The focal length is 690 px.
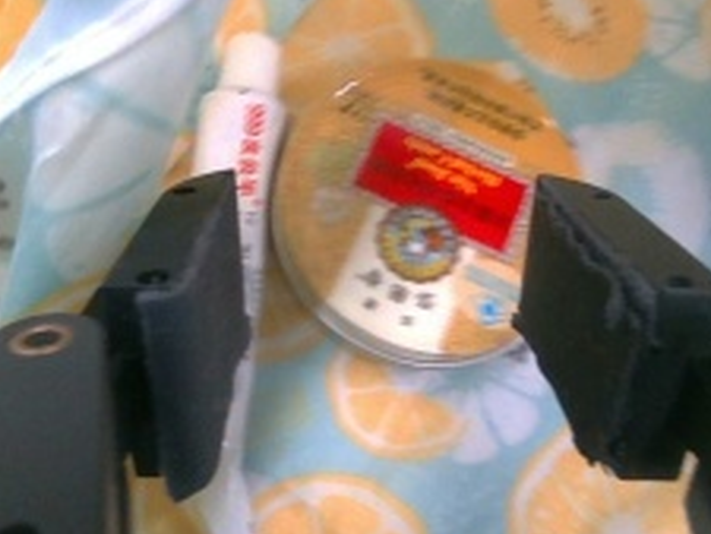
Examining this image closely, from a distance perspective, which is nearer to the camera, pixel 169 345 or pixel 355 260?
pixel 169 345

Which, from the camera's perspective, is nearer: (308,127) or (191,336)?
(191,336)

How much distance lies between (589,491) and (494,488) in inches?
0.90

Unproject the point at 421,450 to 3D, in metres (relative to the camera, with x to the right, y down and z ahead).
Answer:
(0.015, 0.042, 0.155)

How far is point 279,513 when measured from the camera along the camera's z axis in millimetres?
145

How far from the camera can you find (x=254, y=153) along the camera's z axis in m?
0.149

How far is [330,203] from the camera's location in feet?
0.477

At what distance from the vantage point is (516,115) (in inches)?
6.30

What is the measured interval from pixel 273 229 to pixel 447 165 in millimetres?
41

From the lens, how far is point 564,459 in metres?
0.161

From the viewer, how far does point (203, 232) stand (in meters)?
0.085

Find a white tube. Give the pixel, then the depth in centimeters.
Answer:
[241, 153], 14.9 centimeters

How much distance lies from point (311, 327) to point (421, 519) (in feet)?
0.164

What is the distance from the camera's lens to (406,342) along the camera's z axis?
0.139 meters

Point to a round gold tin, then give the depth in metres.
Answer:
(412, 216), 0.148 metres

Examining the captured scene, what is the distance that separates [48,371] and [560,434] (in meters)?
0.128

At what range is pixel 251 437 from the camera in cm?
14.9

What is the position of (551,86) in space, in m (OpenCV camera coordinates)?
(0.054, -0.050, 0.192)

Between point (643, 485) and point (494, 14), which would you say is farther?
point (494, 14)
